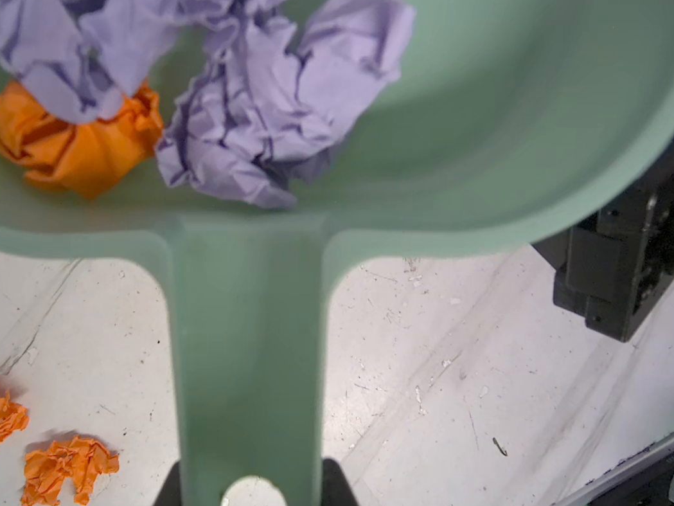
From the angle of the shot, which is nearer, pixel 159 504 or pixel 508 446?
pixel 159 504

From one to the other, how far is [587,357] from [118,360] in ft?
1.263

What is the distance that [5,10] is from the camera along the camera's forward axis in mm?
67

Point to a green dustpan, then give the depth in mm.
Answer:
(518, 62), 90 mm

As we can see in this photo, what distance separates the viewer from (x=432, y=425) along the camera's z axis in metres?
0.367

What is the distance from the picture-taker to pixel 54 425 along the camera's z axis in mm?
266

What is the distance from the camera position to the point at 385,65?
8.0 cm

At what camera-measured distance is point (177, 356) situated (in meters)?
0.065

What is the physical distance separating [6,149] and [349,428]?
0.314 meters

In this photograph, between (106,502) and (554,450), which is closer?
(106,502)

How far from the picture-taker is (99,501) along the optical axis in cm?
27.8

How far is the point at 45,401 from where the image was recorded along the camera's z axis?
0.264 metres

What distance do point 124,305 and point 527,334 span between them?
0.323m

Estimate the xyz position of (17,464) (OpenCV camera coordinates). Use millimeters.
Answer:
(-212, 132, 258)

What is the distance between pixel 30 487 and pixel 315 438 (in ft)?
0.968

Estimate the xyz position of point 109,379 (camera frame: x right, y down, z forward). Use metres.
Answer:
(-0.158, 0.082, 0.279)

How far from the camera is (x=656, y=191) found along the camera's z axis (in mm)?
153

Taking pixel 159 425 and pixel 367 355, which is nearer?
pixel 159 425
